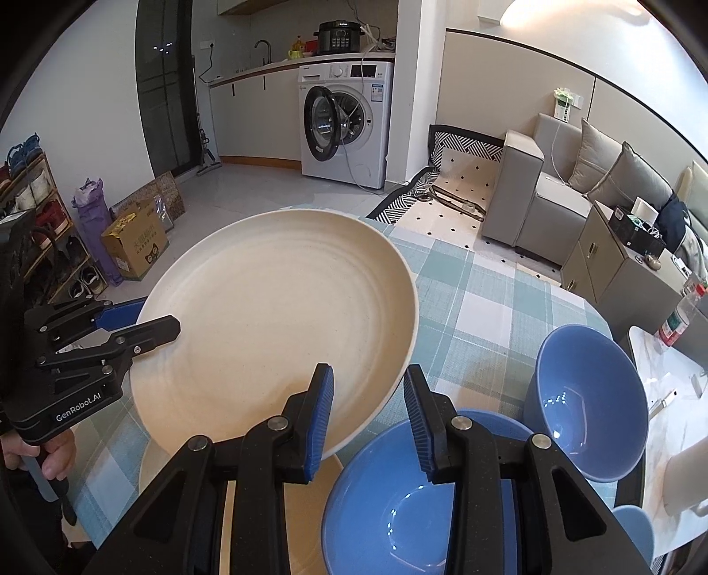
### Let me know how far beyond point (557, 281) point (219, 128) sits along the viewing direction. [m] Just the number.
0.75

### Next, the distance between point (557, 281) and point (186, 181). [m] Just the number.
2.95

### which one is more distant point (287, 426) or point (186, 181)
point (186, 181)

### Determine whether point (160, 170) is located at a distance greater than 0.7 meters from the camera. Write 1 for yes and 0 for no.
1

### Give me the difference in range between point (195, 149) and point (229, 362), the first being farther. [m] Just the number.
1.71

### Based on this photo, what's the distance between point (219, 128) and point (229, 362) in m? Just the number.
2.75

